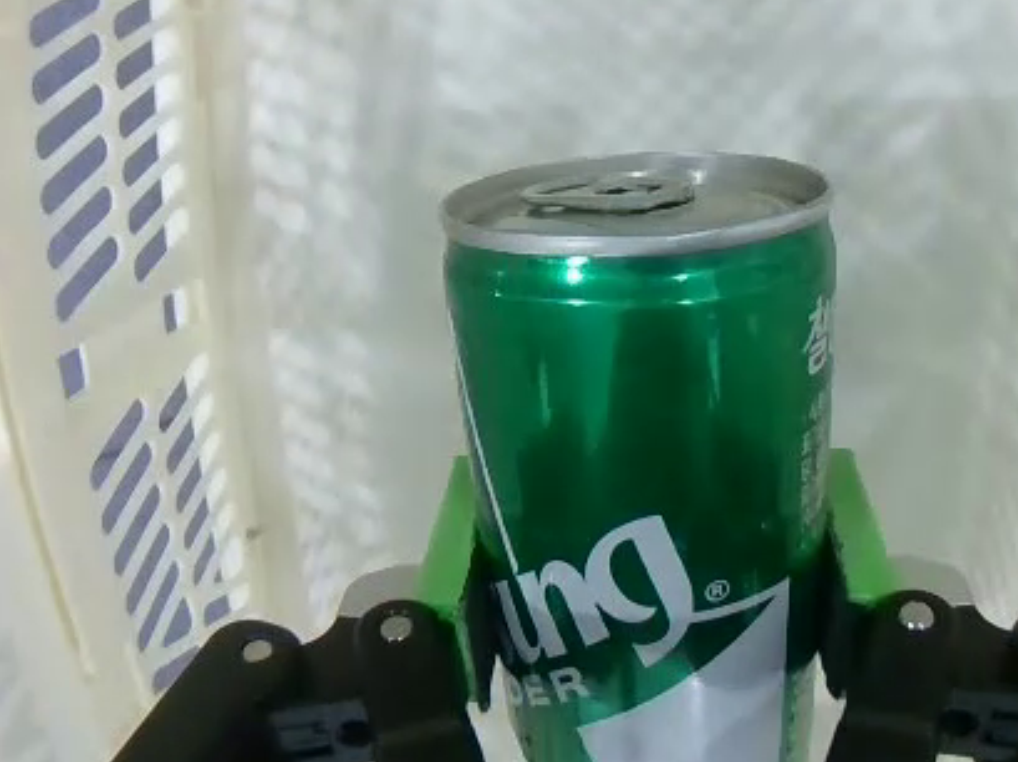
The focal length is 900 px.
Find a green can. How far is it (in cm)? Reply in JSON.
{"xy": [643, 297], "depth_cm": 10.0}
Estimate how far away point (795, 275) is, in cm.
10.6
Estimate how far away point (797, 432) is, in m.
0.112
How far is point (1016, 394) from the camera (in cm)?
21.3
